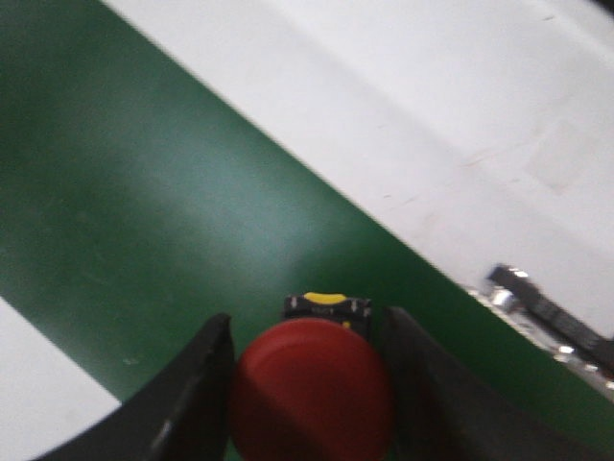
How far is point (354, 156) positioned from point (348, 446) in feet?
0.758

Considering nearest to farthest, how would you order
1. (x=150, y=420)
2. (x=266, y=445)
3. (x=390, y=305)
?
(x=150, y=420) < (x=266, y=445) < (x=390, y=305)

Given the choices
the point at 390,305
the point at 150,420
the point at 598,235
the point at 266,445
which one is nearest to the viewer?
the point at 150,420

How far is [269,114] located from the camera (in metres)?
0.312

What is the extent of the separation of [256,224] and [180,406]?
164mm

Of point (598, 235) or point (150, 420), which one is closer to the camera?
point (150, 420)

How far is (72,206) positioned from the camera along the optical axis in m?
0.244

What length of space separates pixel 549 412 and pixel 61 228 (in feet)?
0.829

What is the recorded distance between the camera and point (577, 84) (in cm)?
30.0

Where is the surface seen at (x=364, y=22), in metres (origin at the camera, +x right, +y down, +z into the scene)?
(0.040, -0.129, 0.312)

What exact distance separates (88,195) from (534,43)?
28.2 cm

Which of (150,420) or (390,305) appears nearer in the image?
(150,420)

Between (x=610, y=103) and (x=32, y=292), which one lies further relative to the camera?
(x=610, y=103)

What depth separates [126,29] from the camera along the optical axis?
248 mm

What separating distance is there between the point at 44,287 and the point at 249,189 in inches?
4.56

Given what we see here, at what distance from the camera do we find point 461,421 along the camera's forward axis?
0.225 ft

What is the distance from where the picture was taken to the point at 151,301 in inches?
9.37

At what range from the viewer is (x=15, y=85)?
0.251 metres

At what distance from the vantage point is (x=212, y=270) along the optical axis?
0.237 m

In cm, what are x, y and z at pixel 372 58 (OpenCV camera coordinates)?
(4.5, -10.5, 31.0)

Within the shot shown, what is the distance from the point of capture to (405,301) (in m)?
0.228

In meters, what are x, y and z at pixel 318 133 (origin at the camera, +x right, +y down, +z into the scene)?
(0.010, -0.056, 0.308)

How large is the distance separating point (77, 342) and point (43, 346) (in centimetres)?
9.3
